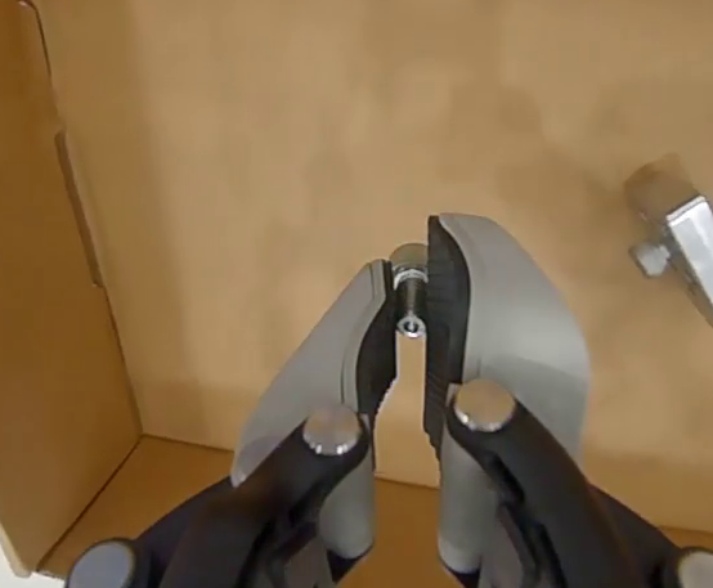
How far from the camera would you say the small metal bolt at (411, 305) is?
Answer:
Roughly 12.2 centimeters from the viewpoint.
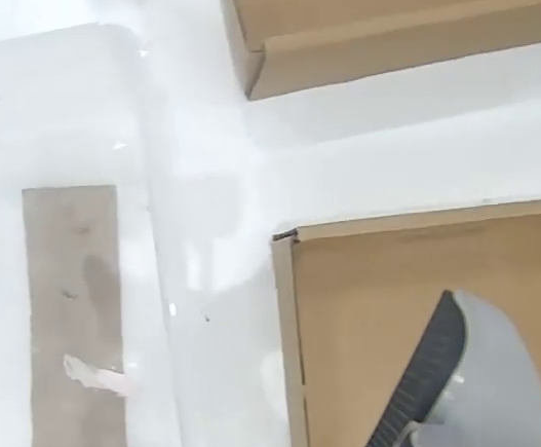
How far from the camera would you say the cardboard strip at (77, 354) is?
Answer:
Roughly 28.7 centimeters from the viewpoint.
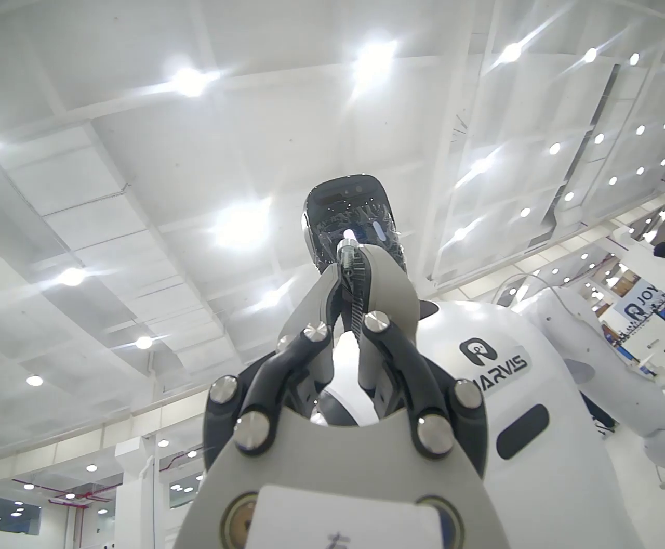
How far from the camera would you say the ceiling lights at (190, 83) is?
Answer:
Roughly 299.0 centimeters from the viewpoint.
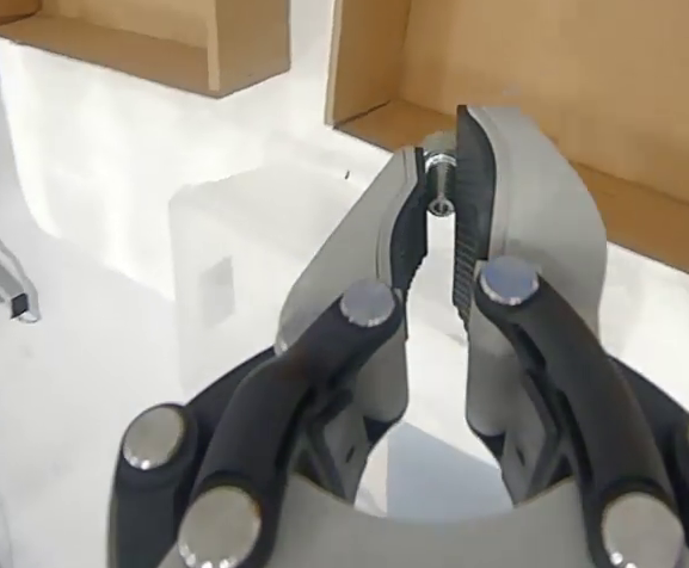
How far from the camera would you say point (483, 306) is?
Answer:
Roughly 8.9 centimeters from the viewpoint.
